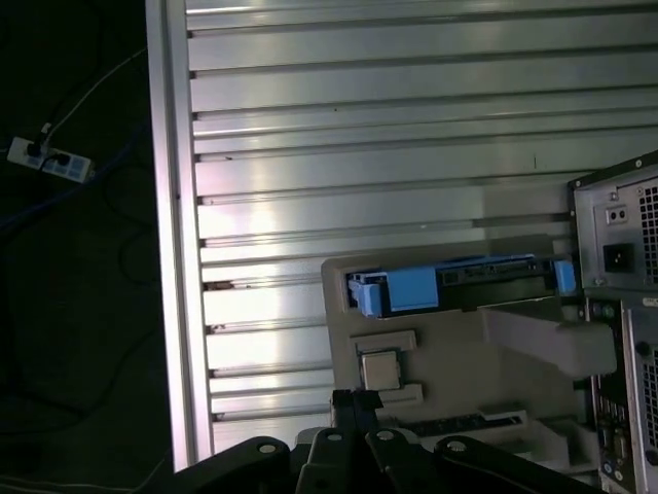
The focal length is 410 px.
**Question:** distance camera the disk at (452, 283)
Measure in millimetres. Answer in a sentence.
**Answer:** That's 225 millimeters.

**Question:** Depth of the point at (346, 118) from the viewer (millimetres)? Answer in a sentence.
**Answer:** It's roughly 388 millimeters from the lens.

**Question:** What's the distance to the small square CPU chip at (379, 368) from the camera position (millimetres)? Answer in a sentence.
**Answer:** It's 356 millimeters away.

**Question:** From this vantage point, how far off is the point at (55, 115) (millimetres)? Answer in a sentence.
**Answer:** I'd say 1218 millimeters.

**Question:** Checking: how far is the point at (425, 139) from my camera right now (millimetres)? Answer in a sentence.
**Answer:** I'd say 389 millimeters.

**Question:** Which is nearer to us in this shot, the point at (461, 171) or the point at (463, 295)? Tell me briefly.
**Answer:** The point at (463, 295), I think.

